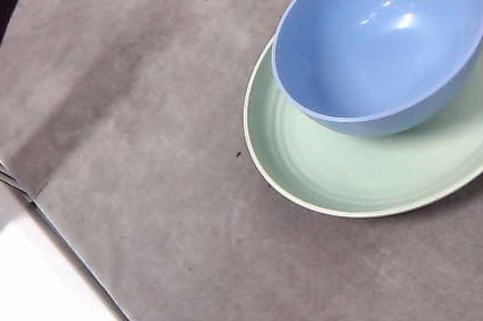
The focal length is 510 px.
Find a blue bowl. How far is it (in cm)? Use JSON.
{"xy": [376, 43], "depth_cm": 37.0}
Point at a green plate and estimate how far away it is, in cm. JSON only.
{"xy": [331, 172], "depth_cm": 36.0}
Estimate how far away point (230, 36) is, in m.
0.455
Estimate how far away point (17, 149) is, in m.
0.527
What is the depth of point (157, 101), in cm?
46.4
